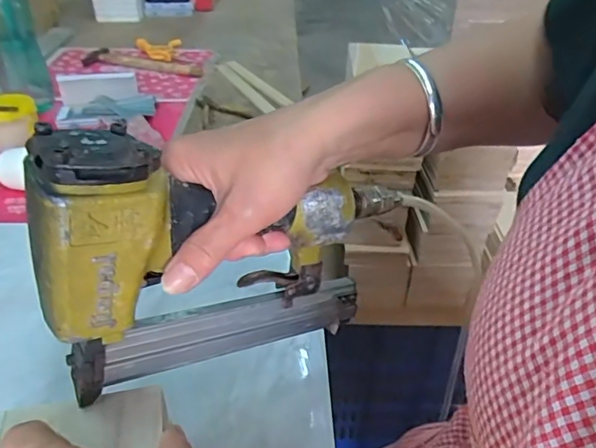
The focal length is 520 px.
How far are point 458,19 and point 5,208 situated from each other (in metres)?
1.781

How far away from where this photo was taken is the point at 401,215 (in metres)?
0.778

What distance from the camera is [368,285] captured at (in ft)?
2.716

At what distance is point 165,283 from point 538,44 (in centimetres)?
25.7

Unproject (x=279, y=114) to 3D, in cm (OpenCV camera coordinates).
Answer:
(-1.0, -6.2, 29.6)

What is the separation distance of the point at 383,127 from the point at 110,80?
0.676 meters

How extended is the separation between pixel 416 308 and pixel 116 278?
66.3 cm

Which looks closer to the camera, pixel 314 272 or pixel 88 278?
pixel 88 278

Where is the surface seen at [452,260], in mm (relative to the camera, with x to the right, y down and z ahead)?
(243, 57, 819)

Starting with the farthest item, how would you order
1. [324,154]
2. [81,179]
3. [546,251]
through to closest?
1. [324,154]
2. [81,179]
3. [546,251]

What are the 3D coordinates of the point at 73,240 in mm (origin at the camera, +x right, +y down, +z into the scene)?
(-103, 7, 239)

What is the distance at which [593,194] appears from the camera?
169 millimetres

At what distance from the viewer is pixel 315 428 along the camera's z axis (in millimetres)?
383

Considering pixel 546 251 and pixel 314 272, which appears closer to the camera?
pixel 546 251

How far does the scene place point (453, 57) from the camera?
0.321 meters

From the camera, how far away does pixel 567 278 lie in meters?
0.164

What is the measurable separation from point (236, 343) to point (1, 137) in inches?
22.95

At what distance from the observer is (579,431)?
14.1cm

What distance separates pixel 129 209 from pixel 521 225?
17.7 centimetres

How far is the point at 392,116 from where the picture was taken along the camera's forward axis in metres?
0.303

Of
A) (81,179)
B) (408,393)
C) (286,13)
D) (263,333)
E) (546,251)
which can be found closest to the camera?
(546,251)

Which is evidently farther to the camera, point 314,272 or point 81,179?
point 314,272

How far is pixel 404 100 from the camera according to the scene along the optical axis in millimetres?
302
